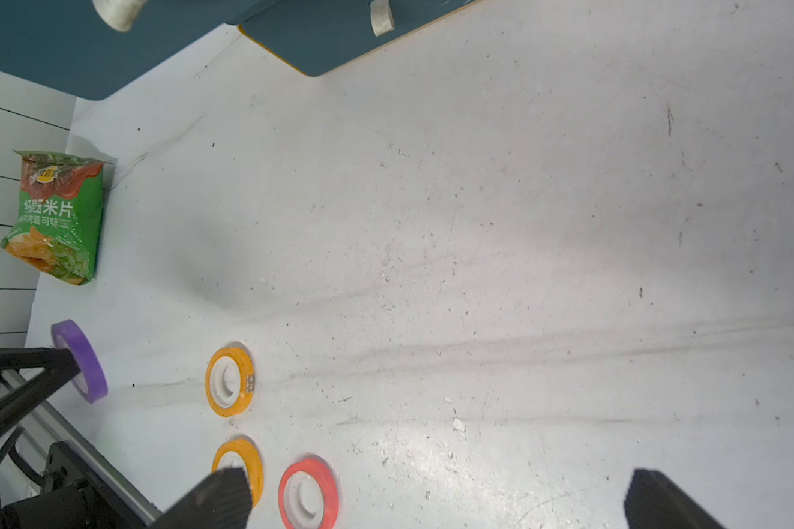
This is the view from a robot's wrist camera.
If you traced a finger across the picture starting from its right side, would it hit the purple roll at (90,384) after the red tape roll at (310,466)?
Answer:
Yes
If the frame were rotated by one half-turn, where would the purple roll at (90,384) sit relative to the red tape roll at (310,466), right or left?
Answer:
Right
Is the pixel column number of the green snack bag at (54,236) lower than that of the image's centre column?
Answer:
Yes
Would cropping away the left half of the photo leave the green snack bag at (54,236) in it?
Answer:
No
